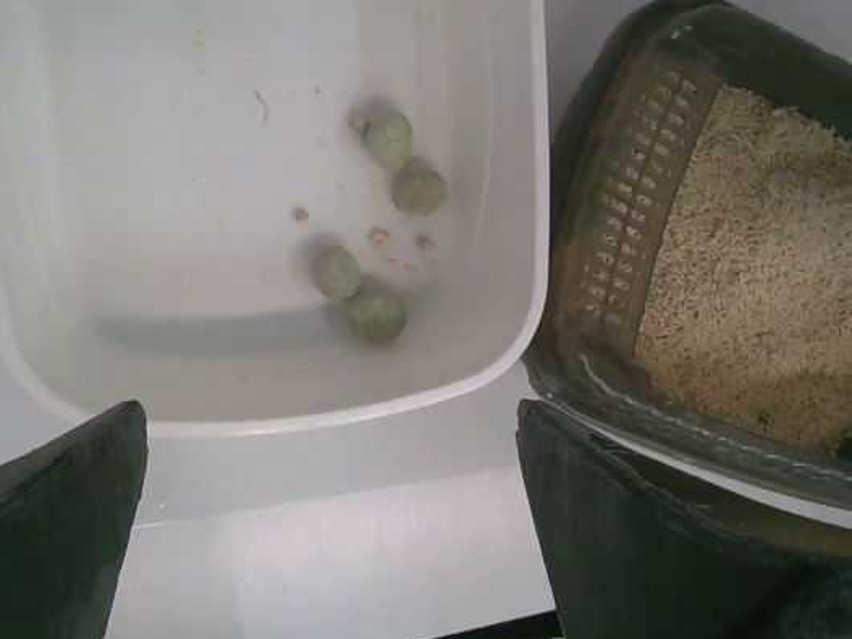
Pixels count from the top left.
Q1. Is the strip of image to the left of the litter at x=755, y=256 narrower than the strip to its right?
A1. no

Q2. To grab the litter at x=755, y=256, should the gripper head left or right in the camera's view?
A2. right

